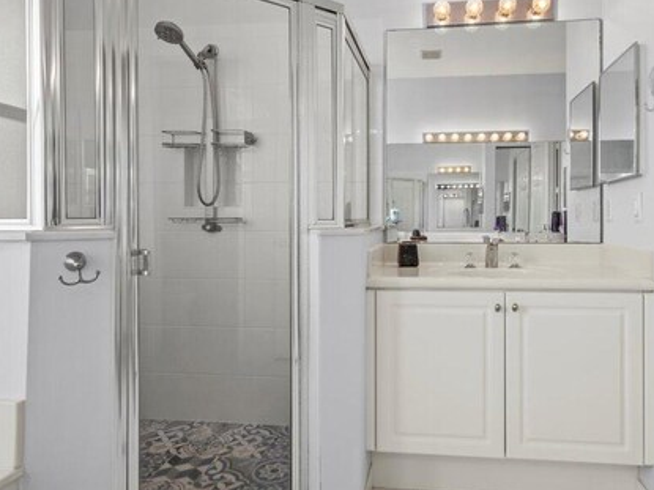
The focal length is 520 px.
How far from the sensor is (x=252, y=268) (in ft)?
6.03

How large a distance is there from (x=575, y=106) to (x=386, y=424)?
5.82 ft

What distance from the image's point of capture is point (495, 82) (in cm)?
256

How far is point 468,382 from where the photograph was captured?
201 cm

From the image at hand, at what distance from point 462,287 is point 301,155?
806 mm

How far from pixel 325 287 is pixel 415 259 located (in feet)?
2.69

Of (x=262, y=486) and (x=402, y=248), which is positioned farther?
(x=402, y=248)

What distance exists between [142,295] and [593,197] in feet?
6.80

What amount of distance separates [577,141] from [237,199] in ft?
5.67

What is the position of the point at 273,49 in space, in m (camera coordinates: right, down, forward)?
(-0.18, -0.68, 1.81)

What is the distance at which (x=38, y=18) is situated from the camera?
55.8 inches

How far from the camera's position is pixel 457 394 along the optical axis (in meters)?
2.02

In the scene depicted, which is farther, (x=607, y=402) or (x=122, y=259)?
(x=607, y=402)

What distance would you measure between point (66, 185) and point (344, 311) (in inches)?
37.3

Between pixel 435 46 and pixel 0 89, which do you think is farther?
pixel 435 46

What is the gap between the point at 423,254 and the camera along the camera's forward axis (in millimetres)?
2649

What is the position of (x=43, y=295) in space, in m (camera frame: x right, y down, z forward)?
(-0.71, 0.13, 1.41)

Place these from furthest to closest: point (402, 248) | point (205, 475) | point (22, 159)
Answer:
point (402, 248) → point (205, 475) → point (22, 159)

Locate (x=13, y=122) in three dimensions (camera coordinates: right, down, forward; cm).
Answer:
(-82, -33, 145)

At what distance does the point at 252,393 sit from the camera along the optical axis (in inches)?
72.7

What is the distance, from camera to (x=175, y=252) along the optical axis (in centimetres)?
170

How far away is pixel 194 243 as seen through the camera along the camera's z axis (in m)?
1.74

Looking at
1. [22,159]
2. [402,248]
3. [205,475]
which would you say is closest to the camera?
[22,159]
